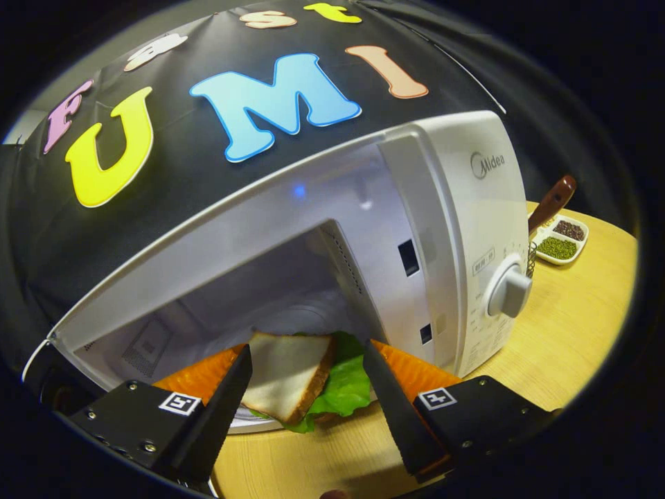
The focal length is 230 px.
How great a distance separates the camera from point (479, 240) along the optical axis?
3.35 inches

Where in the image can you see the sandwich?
(290,378)

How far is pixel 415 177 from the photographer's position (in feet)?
0.281

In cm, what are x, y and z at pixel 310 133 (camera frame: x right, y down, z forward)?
(-3.9, -28.1, 41.3)

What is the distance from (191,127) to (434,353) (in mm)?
585

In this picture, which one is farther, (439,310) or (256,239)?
(439,310)

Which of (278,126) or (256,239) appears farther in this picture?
(278,126)

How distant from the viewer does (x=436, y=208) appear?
0.087 meters

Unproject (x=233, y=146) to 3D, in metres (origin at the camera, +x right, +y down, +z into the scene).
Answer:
(-0.195, -0.242, 0.376)

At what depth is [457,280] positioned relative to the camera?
0.320 feet

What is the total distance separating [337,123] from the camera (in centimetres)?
42.3

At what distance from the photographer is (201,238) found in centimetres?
7.7

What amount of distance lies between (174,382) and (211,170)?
430 millimetres

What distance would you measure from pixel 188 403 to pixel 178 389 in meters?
0.023

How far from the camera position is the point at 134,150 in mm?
293

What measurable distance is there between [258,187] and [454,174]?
0.251ft

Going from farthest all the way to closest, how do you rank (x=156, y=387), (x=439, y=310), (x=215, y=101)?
(x=215, y=101)
(x=439, y=310)
(x=156, y=387)

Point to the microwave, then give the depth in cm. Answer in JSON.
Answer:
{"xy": [455, 229], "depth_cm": 8.5}

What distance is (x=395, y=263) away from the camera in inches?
4.47
